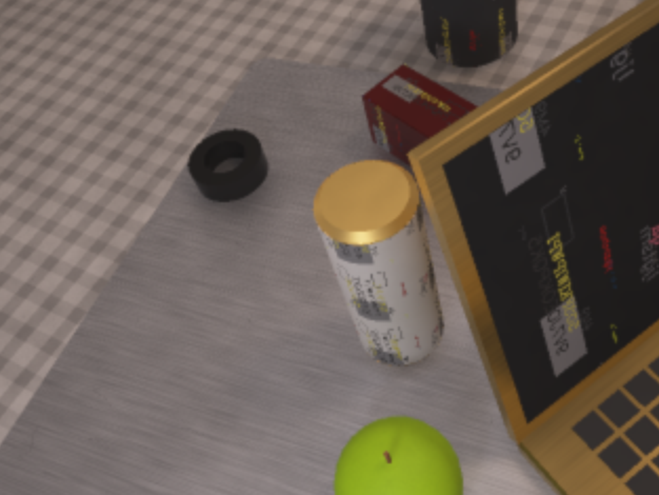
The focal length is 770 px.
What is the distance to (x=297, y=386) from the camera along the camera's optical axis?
475 millimetres

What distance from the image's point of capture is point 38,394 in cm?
51.3

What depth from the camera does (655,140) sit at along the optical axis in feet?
1.166

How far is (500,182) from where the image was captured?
32.0 cm

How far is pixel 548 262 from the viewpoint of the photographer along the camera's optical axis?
1.173 ft

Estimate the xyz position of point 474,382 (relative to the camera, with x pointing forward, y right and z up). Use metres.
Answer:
(0.451, 0.086, -0.079)

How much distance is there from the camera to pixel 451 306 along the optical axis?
1.586 ft

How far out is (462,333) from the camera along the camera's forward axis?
1.545ft

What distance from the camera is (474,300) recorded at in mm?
346
